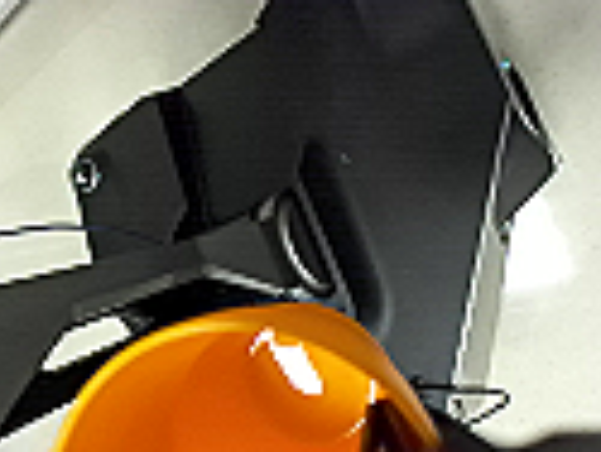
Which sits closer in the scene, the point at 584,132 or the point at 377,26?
the point at 377,26

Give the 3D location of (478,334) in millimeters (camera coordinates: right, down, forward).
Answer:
(186, 113, 439)

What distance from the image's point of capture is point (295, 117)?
508 mm

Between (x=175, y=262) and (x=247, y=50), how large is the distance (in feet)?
1.248

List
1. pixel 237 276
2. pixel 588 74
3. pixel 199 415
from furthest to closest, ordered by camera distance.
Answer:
1. pixel 588 74
2. pixel 237 276
3. pixel 199 415

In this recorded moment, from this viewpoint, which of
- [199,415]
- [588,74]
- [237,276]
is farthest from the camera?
[588,74]

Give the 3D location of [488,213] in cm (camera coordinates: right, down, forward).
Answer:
(17.8, -1.1, 39.9)

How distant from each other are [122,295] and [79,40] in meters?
1.030

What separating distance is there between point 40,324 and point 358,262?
28.8 centimetres

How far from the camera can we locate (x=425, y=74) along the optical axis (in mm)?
428

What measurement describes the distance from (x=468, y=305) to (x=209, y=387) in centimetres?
31.3

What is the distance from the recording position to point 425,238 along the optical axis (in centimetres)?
42.7

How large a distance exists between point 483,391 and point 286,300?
21.6 cm

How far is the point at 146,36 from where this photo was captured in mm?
990

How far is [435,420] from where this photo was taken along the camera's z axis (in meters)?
0.102

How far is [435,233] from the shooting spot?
0.422 metres

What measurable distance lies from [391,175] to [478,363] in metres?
0.224

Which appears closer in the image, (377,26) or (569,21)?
(377,26)

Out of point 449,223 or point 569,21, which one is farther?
point 569,21

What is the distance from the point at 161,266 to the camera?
1.079ft

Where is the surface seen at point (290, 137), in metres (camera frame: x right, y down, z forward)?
(-0.011, -0.113, 0.554)

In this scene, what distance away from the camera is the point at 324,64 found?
1.603ft

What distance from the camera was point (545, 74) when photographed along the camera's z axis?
2.037ft
